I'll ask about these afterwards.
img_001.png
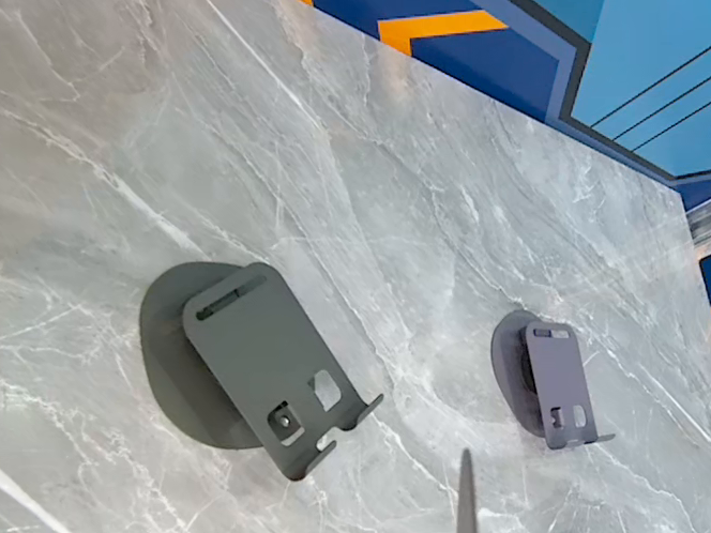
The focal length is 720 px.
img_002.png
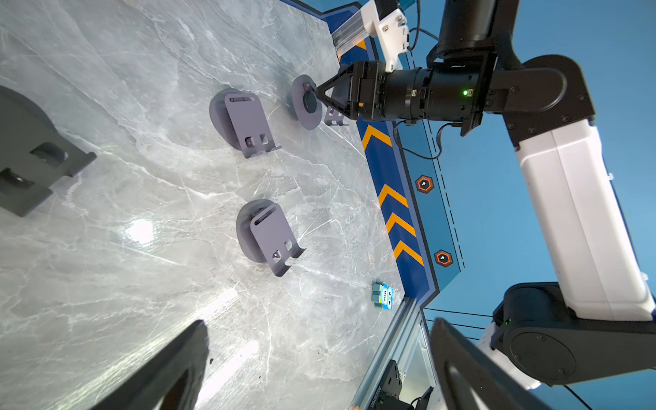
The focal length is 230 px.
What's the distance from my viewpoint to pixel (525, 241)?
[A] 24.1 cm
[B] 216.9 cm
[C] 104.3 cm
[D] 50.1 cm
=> [D]
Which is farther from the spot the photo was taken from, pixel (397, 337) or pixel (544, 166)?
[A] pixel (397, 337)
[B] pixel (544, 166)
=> [A]
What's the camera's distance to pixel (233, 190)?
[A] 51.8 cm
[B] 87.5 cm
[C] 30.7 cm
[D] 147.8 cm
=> [C]
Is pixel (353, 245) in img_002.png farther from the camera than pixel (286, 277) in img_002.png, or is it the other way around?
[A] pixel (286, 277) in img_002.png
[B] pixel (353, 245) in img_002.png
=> [B]
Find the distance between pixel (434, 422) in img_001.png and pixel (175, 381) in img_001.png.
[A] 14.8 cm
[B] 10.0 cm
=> [A]
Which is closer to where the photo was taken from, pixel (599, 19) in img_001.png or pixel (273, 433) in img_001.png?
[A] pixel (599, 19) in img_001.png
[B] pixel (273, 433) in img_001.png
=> [B]
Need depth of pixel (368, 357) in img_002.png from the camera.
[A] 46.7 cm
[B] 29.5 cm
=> [A]
